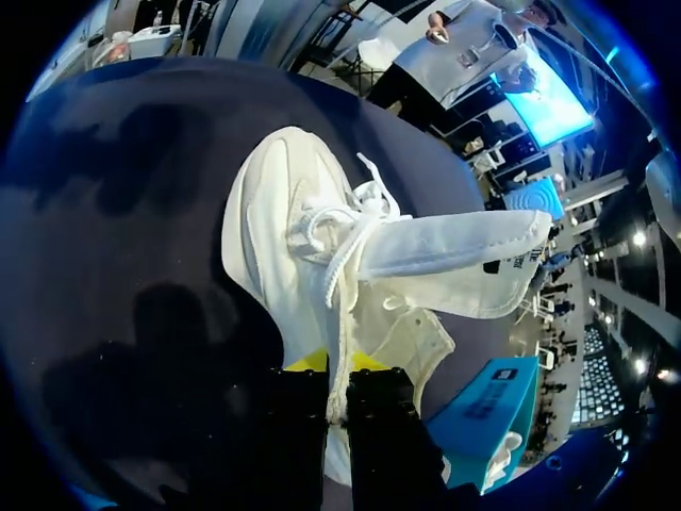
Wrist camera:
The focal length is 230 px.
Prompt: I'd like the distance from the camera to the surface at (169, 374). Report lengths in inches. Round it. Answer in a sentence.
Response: The surface at (169, 374) lies at roughly 5 in from the camera.

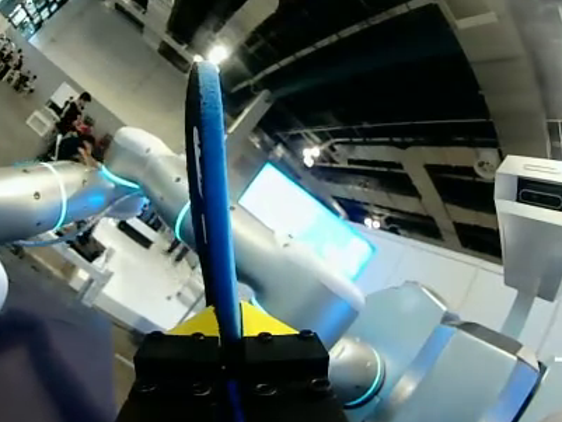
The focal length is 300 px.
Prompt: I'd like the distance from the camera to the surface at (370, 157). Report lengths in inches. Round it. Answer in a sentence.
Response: The surface at (370, 157) lies at roughly 271 in from the camera.

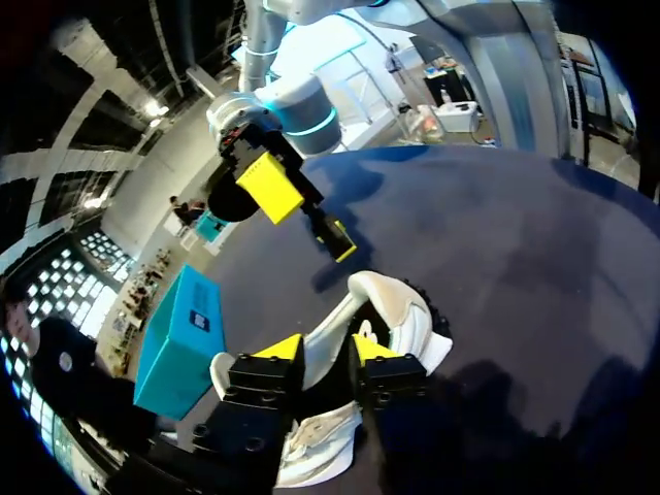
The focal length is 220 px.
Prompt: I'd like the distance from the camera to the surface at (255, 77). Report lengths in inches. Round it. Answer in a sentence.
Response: The surface at (255, 77) lies at roughly 17 in from the camera.

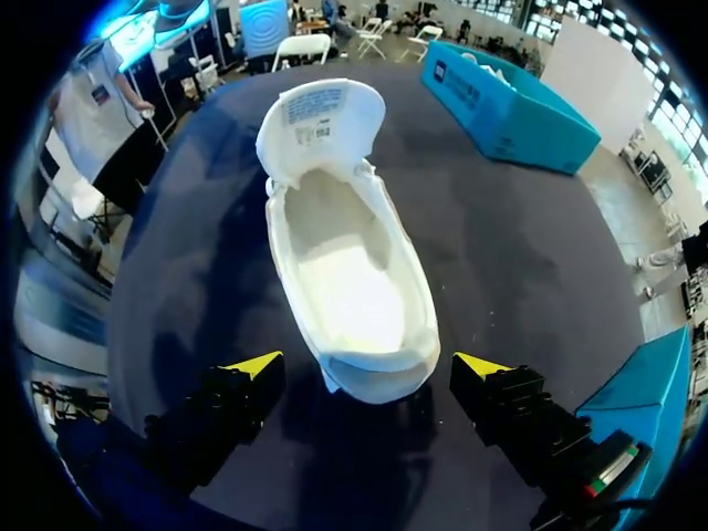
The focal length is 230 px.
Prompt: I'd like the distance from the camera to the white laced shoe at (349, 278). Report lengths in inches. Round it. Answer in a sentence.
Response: The white laced shoe at (349, 278) lies at roughly 8 in from the camera.

